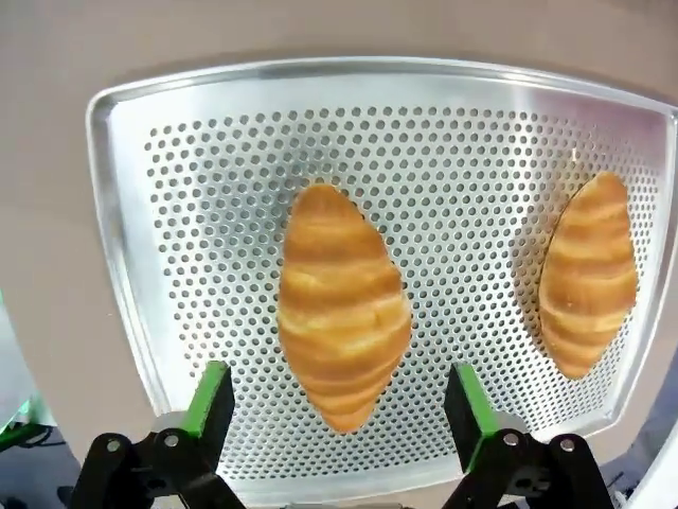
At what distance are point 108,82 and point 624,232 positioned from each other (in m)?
0.306

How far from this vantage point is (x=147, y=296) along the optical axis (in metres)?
0.204

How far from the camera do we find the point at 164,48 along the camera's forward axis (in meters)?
0.162

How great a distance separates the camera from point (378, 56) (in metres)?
0.177

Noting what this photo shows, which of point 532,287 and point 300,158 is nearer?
point 300,158

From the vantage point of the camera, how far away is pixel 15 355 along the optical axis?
1.011 ft

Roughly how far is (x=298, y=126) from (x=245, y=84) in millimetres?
35

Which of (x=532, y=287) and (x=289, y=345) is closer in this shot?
(x=289, y=345)

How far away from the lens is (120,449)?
0.254 ft

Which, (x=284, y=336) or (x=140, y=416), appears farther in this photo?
(x=140, y=416)

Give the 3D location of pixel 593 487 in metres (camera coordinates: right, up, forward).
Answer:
(0.060, -0.053, 0.065)

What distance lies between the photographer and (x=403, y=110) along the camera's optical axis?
0.189 m

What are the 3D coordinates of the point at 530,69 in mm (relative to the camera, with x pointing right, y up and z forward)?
(111, 112, 185)

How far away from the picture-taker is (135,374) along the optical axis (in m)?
0.224

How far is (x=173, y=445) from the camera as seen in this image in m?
0.086

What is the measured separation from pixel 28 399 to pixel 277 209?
0.421 meters

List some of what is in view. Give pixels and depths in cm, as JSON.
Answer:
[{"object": "perforated silver metal baking tray", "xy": [212, 160], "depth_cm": 18.4}]

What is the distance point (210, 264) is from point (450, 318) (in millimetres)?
147
